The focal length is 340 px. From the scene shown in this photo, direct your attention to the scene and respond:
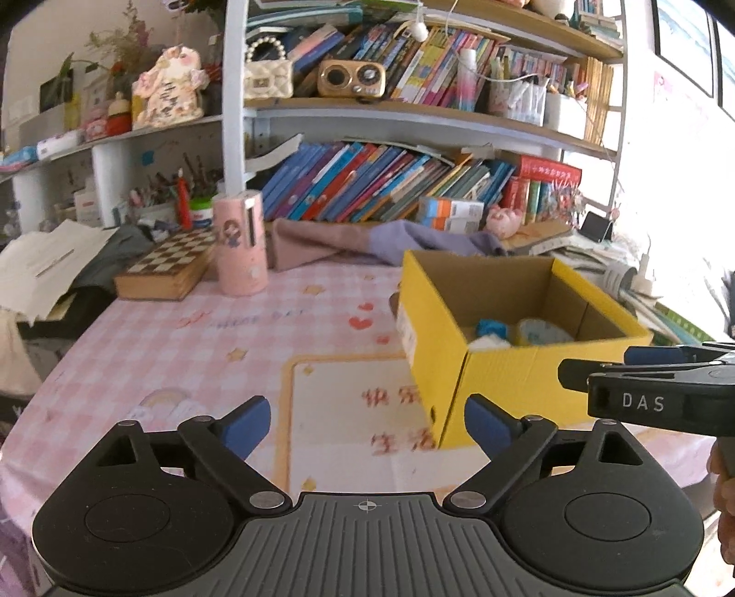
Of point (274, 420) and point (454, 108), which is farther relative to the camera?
point (454, 108)

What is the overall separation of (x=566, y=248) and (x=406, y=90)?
1.611 ft

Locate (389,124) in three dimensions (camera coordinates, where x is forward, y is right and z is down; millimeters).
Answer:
(830, 55, -523)

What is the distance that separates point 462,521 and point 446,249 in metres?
0.704

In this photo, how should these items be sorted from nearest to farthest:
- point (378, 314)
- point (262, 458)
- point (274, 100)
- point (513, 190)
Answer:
point (262, 458)
point (378, 314)
point (274, 100)
point (513, 190)

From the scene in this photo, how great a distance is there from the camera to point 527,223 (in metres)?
0.773

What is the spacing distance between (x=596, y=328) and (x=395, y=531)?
42.5 cm

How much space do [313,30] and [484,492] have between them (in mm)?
816

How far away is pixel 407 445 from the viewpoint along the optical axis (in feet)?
1.010

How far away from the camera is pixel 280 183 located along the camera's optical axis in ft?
2.391

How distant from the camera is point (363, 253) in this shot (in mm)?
683

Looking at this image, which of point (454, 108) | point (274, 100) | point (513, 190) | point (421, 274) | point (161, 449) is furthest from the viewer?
point (513, 190)

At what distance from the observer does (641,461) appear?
0.198 ft

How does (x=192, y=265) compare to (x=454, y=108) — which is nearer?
(x=192, y=265)

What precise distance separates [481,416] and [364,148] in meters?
0.722

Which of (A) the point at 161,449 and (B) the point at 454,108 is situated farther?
(B) the point at 454,108

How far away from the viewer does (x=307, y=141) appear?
0.846m

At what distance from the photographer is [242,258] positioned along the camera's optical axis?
0.506 m

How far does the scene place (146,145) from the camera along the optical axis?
2.602ft

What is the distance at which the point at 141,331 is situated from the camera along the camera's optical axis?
1.425ft

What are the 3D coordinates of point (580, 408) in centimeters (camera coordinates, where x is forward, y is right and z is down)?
(30.9, 22.8, 10.0)

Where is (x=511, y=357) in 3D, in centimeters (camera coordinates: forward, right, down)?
(24.9, 11.0, 3.2)

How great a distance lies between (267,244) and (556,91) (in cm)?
73.5
